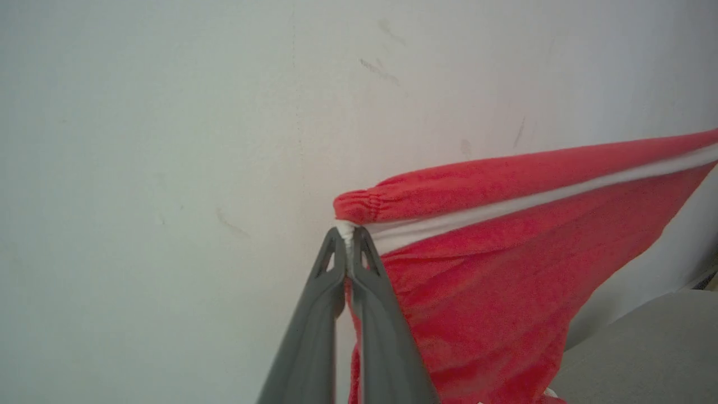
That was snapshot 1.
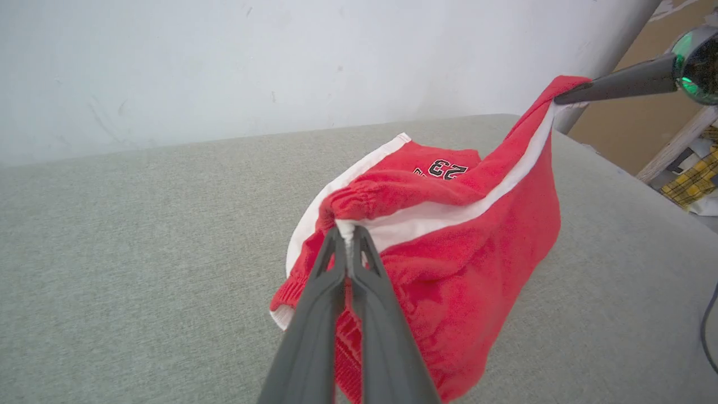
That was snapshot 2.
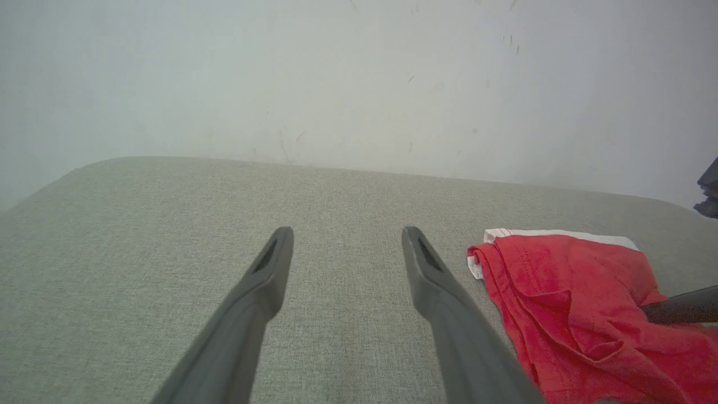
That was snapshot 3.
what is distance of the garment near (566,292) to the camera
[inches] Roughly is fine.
It's roughly 7 inches from the lens.

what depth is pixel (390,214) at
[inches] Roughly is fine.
I'd estimate 13 inches.

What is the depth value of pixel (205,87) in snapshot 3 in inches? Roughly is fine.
Approximately 20 inches.

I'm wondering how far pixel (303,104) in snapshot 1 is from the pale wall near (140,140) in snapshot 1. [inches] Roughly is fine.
I get 4 inches.

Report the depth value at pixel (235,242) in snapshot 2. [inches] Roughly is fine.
9 inches, roughly.

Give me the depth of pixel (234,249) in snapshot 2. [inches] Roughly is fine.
Somewhere near 9 inches.

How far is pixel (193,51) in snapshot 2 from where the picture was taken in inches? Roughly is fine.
Somewhere near 16 inches.

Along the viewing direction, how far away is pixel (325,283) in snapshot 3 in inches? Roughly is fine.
Maybe 9 inches.

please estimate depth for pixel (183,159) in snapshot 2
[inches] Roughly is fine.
The depth is 13 inches.

